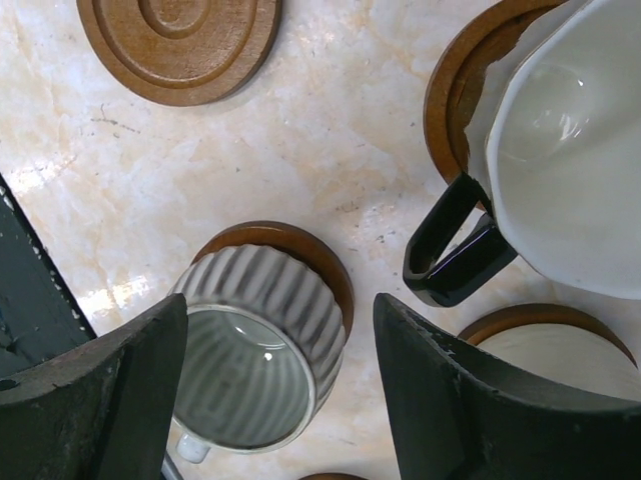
Compute the distance between the fingertips and the ribbed grey mug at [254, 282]. Give it in millimetres. A rough figure will do.

54 millimetres

